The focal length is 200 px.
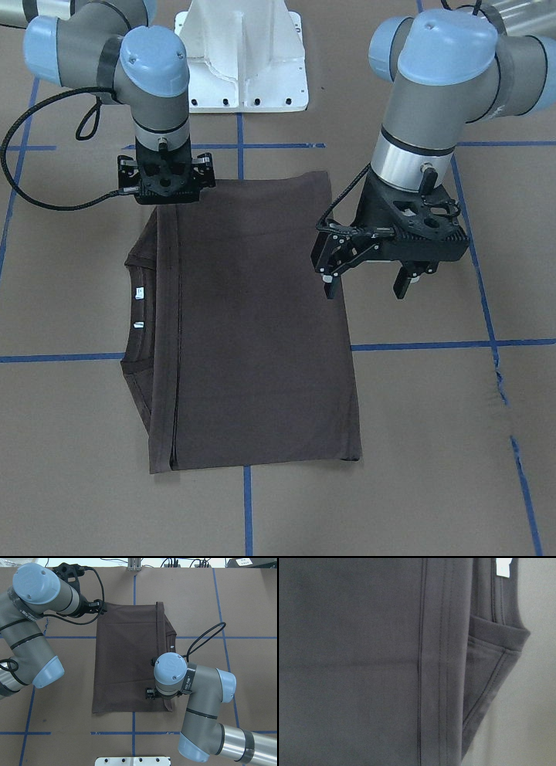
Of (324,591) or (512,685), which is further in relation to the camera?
(512,685)

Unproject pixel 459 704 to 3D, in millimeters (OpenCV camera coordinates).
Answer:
(34, 36, 164)

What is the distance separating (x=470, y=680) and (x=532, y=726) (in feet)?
0.231

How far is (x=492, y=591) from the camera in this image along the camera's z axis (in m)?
0.160

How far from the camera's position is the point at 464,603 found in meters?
0.159

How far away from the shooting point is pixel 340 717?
15.5cm

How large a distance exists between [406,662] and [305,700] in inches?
3.20

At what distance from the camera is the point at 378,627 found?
0.509ft

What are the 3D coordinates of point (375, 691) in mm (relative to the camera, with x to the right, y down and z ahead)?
(-33, 24, 157)

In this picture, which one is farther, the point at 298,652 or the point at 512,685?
the point at 512,685

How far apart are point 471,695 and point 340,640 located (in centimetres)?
11.3

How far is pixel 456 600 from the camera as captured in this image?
15.8 centimetres

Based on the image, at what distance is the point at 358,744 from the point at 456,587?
14.5cm

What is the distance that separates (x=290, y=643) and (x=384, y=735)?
0.100 metres

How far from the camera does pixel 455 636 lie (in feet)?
0.524

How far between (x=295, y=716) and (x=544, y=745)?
0.685 ft

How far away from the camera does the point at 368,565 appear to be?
0.153m

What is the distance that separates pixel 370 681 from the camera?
0.156 metres

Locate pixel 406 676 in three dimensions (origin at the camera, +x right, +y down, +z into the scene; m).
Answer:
(-0.009, 0.012, 0.159)

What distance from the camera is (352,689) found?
0.507ft
